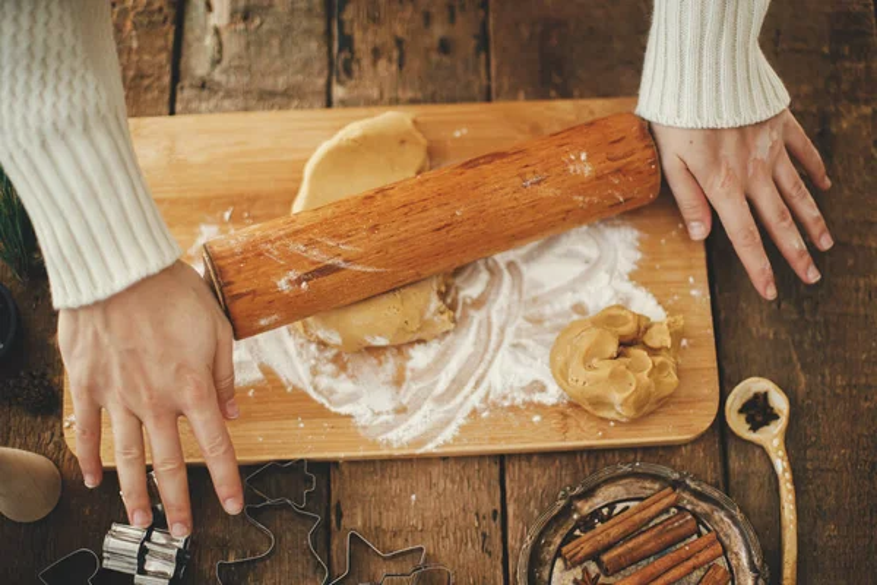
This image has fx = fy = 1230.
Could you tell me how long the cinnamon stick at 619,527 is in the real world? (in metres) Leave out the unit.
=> 0.072
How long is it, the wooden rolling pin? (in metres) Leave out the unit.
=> 0.260
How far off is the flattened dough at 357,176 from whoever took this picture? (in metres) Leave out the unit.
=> 0.734
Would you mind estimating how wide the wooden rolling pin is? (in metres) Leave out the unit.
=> 0.054
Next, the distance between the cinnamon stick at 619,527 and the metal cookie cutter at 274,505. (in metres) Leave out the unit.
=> 0.201
